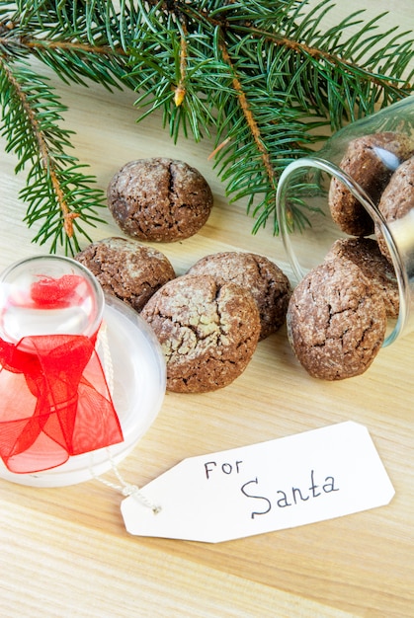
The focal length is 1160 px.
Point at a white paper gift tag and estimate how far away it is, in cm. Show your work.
Pixel: (264, 487)
Edge pixels: (124, 516), (380, 463)
Size in the image = √((380 − 124)² + (516 − 463)²) = 261 px
Physical size ≈ 9.8 cm
Depth = focal length × physical size / size in the image = 1160 × 9.8 / 261 = 43.6 cm
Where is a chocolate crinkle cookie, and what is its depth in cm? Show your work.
Pixel: (336, 321)
Edge pixels: (336, 260), (336, 379)
Size in the image = 379 − 260 = 119 px
Physical size ≈ 4.5 cm
Depth = focal length × physical size / size in the image = 1160 × 4.5 / 119 = 43.9 cm
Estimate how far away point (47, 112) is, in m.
0.48
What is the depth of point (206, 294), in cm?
44.1
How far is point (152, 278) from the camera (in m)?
0.47
